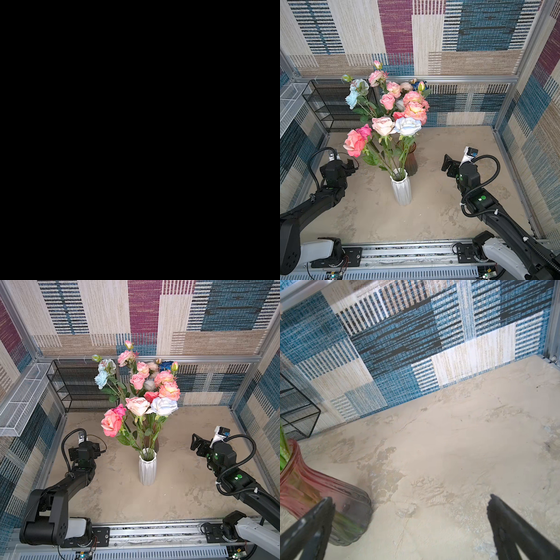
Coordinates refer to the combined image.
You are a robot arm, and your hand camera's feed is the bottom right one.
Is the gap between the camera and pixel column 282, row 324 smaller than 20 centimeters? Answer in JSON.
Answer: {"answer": false}
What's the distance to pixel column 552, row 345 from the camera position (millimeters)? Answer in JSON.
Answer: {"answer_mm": 489}
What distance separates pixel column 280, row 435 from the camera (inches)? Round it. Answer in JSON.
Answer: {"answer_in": 8}
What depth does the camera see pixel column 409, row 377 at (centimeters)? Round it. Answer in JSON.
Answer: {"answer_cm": 55}
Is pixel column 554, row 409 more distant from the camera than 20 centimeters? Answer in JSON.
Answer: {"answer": true}
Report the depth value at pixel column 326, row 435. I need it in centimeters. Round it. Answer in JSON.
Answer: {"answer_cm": 61}
